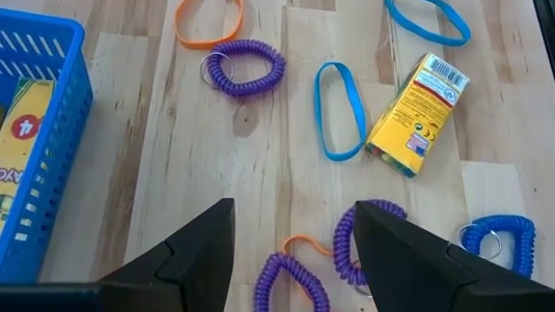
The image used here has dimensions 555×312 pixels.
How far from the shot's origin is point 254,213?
8.31 inches

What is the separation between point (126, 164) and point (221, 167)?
60 millimetres

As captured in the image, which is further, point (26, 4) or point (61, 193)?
point (26, 4)

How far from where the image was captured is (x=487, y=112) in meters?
0.261

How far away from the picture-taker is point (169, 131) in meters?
0.221

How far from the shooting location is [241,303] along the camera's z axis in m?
0.192

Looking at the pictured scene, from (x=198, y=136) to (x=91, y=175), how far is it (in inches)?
2.78

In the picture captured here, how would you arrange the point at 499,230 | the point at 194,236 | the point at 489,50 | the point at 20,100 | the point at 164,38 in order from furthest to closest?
the point at 489,50 > the point at 164,38 > the point at 499,230 > the point at 20,100 > the point at 194,236

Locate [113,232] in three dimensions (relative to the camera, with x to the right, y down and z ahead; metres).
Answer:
(-0.098, 0.046, 0.195)

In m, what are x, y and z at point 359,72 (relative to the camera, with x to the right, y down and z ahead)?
(0.062, -0.063, 0.257)

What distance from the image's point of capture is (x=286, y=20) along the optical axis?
10.40 inches

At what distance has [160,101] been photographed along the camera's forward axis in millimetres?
227

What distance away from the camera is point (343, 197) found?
22.3cm

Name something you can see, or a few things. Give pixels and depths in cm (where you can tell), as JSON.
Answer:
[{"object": "orange band", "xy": [210, 10]}, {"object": "yellow crayon box", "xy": [417, 112], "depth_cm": 23.6}]

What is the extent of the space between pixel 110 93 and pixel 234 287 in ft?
0.497

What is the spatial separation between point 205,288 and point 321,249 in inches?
5.72

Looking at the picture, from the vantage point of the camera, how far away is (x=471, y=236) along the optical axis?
218mm

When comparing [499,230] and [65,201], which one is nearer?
[65,201]
